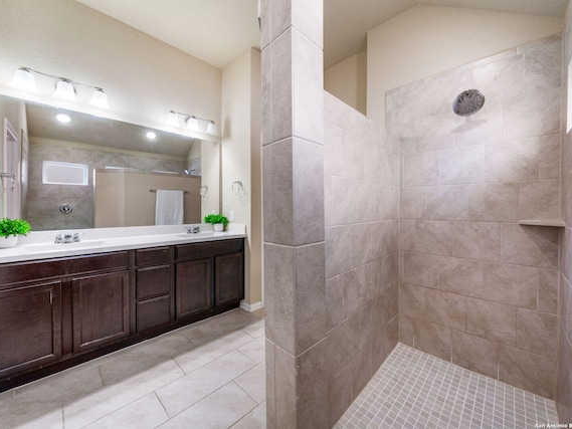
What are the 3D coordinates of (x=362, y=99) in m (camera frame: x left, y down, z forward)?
(-0.89, -1.31, 2.64)

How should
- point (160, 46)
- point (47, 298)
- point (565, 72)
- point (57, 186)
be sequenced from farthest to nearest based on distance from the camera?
point (160, 46) → point (57, 186) → point (47, 298) → point (565, 72)

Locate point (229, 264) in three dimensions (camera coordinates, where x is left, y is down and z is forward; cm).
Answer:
(64, 58, 278)

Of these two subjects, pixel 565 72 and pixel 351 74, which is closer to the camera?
pixel 565 72

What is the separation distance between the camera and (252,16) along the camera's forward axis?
91.3 inches

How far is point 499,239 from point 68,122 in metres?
3.72

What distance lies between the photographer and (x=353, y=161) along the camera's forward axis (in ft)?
4.81

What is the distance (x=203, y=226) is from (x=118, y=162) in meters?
1.12

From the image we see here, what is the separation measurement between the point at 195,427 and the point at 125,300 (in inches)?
46.6

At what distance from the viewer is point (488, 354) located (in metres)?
1.61

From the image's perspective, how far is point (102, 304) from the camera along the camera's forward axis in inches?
76.1

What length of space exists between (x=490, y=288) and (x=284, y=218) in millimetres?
1700

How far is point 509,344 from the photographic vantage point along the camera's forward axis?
1.53 m

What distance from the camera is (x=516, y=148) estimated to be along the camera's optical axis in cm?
150

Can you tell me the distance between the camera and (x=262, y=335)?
230cm

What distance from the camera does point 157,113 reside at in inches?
110

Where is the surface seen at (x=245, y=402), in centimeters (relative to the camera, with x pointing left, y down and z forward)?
(25, 119, 151)

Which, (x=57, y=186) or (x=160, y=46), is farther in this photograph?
(x=160, y=46)

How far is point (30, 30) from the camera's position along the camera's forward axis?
2071mm

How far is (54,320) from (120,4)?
8.95 ft

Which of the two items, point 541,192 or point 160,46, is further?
point 160,46

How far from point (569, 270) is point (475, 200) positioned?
0.64 metres

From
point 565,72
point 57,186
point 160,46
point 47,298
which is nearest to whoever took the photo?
point 565,72
